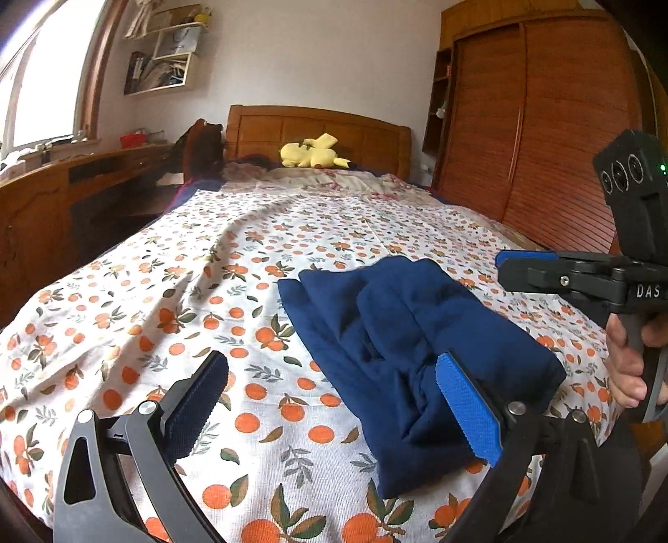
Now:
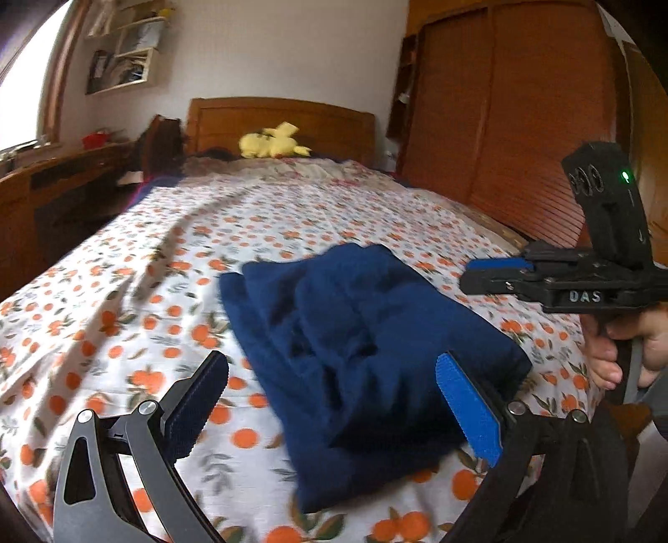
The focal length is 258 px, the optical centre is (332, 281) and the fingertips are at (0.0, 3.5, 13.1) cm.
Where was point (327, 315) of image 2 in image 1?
[392, 323]
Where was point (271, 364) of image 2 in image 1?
[343, 367]
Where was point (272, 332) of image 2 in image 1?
[341, 338]
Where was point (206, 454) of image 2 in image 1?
[285, 449]
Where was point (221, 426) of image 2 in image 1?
[296, 423]
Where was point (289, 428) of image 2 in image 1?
[369, 425]
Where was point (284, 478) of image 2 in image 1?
[361, 470]
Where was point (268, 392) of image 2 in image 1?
[341, 393]
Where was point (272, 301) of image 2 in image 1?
[338, 309]
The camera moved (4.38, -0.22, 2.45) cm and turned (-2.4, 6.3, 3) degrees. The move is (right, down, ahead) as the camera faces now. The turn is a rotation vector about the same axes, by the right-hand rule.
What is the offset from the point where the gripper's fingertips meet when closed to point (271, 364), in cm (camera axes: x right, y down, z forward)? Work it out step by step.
Match in image 1: (343, 367)
Lens distortion: too large to triangulate
Depth by eye ≈ 22.3 cm
Right of the camera ≈ -5.6 cm
Down from the camera ≈ 7.7 cm
From the fingertips = (right, down, depth) - fingertips = (-5.6, 7.7, 22.3) - (0.0, 3.5, 13.1) = (-5.6, 4.2, 9.2) cm
Between the fingers? no
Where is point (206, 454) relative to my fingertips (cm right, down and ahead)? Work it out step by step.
Match in image 1: (285, 449)
Lens distortion: too large to triangulate
Depth by eye ≈ 13.7 cm
Right of the camera ≈ -9.0 cm
Down from the camera ≈ 12.4 cm
From the fingertips = (right, down, depth) - fingertips = (-9.0, 12.4, 13.7) - (0.0, 3.5, 13.1) = (-9.0, 8.9, 0.6) cm
Between the fingers? no
